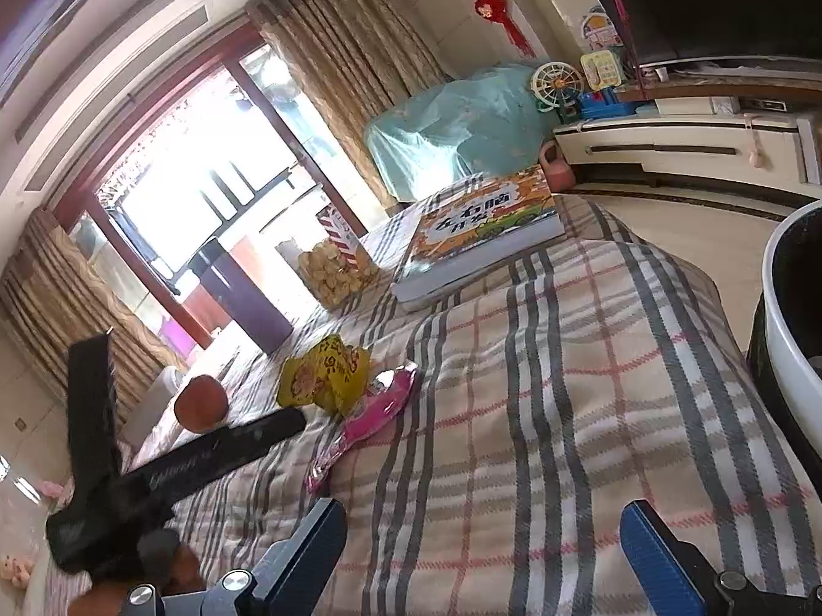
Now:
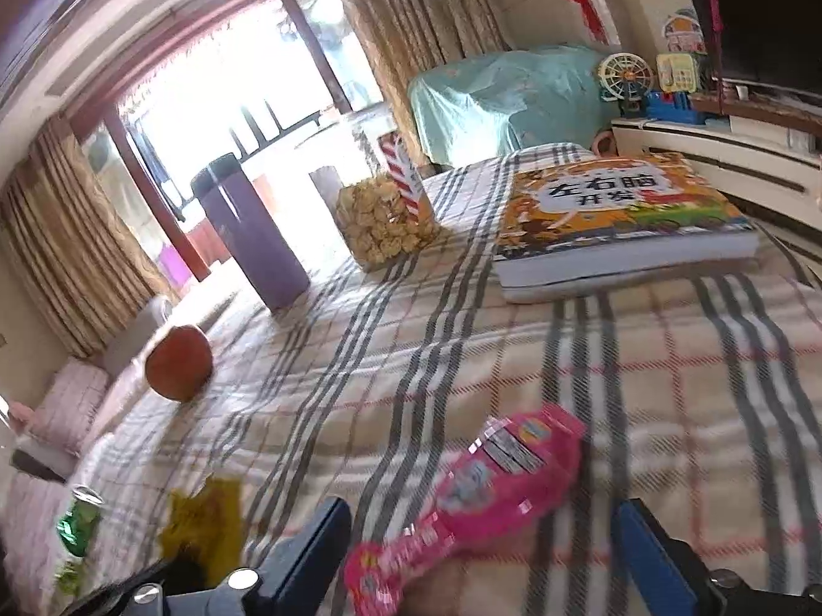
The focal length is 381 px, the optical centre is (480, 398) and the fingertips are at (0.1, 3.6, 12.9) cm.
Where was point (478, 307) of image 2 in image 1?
[389, 320]
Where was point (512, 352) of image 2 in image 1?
[396, 340]
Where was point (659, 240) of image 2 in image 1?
[488, 244]
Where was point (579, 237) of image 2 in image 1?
[440, 257]
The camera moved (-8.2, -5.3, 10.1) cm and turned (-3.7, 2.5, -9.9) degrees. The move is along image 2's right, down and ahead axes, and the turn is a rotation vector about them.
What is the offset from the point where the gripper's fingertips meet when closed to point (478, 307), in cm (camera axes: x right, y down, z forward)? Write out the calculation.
In image 1: (389, 320)
Lens distortion: small
With the camera's turn undone = (389, 320) rotated by (3.7, -2.5, 9.9) degrees = (387, 277)
Shift in x = 387 - 478 = -91 px
Pixels from centre = 387 - 480 = -93 px
Depth = (focal length * move right - pixels from centre * move ahead) / shift = (381 * (-8.2) - (-93) * 10.1) / (-91) = (-3124.2 - (-939.3)) / (-91) = -2184.9 / (-91) = 24.0 cm
Right of the camera: about -0.2 cm
Down from the camera: about -5.9 cm
From the fingertips = (right, down, depth) - fingertips = (-0.2, -5.9, 24.0) - (0.1, 3.6, 12.9) = (-0.3, -9.5, 11.1) cm
Between the fingers? no
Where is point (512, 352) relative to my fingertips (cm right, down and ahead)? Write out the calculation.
In image 1: (396, 340)
Lens distortion: small
With the camera's turn undone = (396, 340) rotated by (3.7, -2.5, 9.9) degrees = (391, 298)
Shift in x = 391 - 512 = -121 px
Pixels from centre = 391 - 480 = -89 px
Depth = (focal length * move right - pixels from centre * move ahead) / shift = (381 * (-8.2) - (-89) * 10.1) / (-121) = (-3124.2 - (-898.9)) / (-121) = -2225.3 / (-121) = 18.4 cm
Right of the camera = (x - centre x) * depth / focal length = (512 - 480) * 18.4 / 381 = 1.5 cm
Down from the camera = (y - centre y) * depth / focal length = (352 - 398) * 18.4 / 381 = -2.2 cm
From the fingertips = (right, down, depth) - fingertips = (1.5, -2.2, 18.4) - (0.1, 3.6, 12.9) = (1.4, -5.8, 5.5) cm
Between the fingers? no
